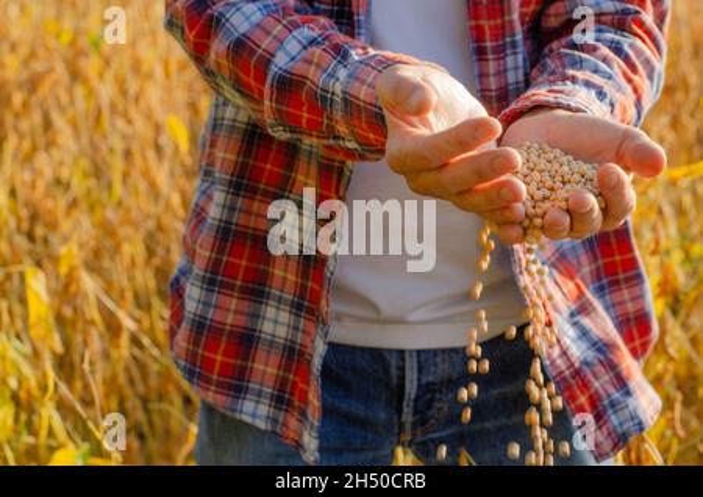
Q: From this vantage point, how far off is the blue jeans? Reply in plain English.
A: The blue jeans appears at a camera distance of 2.08 meters.
